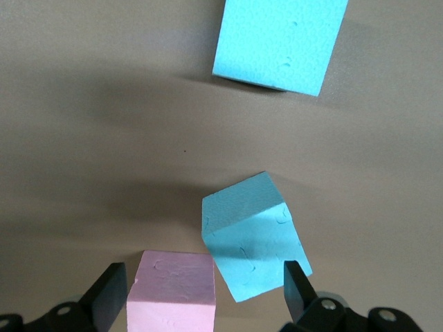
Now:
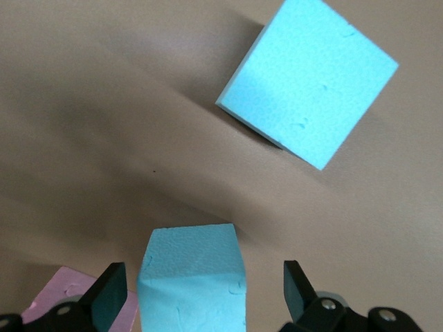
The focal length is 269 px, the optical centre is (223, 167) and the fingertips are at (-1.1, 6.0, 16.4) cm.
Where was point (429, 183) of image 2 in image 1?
[440, 68]
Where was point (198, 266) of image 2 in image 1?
[246, 211]
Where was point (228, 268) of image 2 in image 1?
[270, 204]
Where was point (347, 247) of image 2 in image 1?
[377, 156]
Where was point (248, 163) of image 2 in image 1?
[260, 115]
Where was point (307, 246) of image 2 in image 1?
[339, 168]
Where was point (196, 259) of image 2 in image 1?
[243, 207]
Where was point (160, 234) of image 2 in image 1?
[209, 200]
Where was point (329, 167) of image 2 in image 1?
[334, 91]
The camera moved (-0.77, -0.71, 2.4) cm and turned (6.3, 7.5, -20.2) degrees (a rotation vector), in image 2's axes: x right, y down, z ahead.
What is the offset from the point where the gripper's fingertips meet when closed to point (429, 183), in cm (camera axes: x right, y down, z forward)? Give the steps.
In image 1: (440, 68)
Lens distortion: small
Without the rotation = (440, 68) rotated by (-6.3, -7.5, 20.2) degrees = (398, 173)
Shift in x = 398 − 429 = -31 px
Pixels from centre = 398 − 223 = 175 px
Depth = (focal length × move right − pixels from centre × move ahead) ÷ shift = (269 × (-0.77) − 175 × 2.4) ÷ (-31) = (-207.13 − 420) ÷ (-31) = -627.13 ÷ (-31) = 20.2 cm
Right of the camera ≈ 15.7 cm
Down from the camera ≈ 1.3 cm
Offset = (right, down, depth) − fingertips = (15.7, 1.3, 20.2) − (-1.1, 6.0, 16.4) = (16.8, -4.7, 3.8) cm
Between the fingers? no
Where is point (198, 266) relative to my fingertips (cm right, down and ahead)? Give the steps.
In image 1: (246, 211)
Lens distortion: small
Without the rotation = (246, 211) rotated by (-6.3, -7.5, 20.2) degrees = (189, 241)
Shift in y = 241 − 266 = -25 px
Pixels from centre = 241 − 167 = 74 px
Depth = (focal length × move down − pixels from centre × move ahead) ÷ shift = (269 × (-0.71) − 74 × 2.4) ÷ (-25) = (-190.99 − 177.6) ÷ (-25) = -368.59 ÷ (-25) = 14.7 cm
Right of the camera = (x − centre x) × depth ÷ focal length = (198 − 223) × 14.7 ÷ 269 = -1.4 cm
Down from the camera = (y − centre y) × depth ÷ focal length = (266 − 167) × 14.7 ÷ 269 = 5.4 cm
Offset = (right, down, depth) − fingertips = (-1.4, 5.4, 14.7) − (-1.1, 6.0, 16.4) = (-0.3, -0.6, -1.7) cm
Between the fingers? yes
